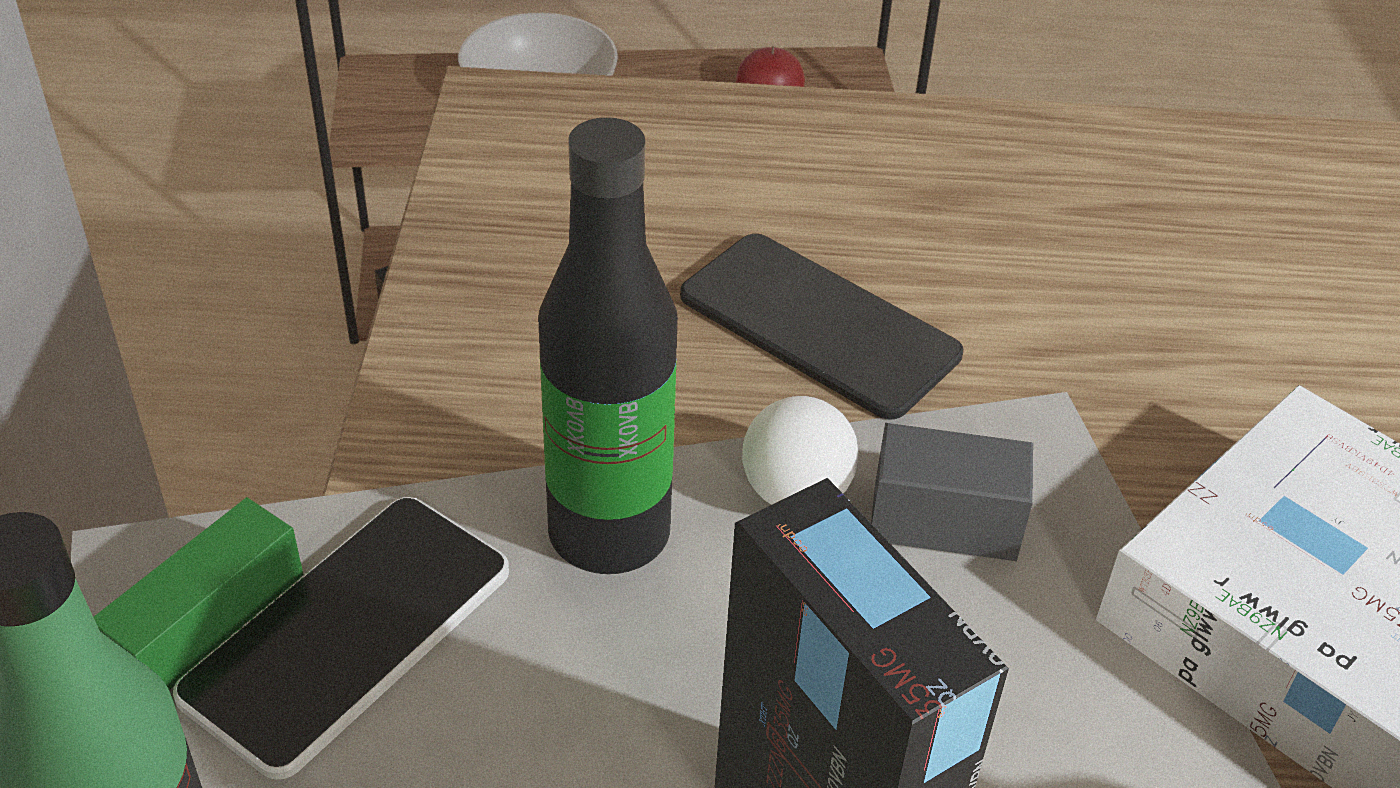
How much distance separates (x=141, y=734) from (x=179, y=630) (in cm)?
18.1

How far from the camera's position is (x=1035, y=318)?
0.92 meters

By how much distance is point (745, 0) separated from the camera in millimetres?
2536

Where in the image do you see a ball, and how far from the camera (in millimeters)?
(798,448), 770 millimeters

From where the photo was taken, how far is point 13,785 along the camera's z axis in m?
0.53

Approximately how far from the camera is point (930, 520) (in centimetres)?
77.9

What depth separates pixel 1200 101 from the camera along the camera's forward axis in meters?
2.38

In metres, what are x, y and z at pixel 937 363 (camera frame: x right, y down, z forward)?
(0.128, -0.016, 0.877)

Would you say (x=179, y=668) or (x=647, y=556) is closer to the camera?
(x=179, y=668)

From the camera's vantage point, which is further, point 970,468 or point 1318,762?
point 970,468

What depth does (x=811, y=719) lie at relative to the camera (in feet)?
1.89

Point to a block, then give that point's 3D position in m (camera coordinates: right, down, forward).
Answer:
(204,591), at (-0.217, 0.087, 0.716)

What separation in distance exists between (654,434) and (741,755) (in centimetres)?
15.0

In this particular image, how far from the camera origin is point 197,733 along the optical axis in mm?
707

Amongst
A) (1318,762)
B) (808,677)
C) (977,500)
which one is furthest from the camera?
(977,500)

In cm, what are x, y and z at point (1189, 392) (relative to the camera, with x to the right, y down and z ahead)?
(26.4, -0.1, 88.0)

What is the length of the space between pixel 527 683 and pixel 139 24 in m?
1.98

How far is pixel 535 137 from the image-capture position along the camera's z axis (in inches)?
40.28

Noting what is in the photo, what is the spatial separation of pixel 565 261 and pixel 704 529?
0.603 ft
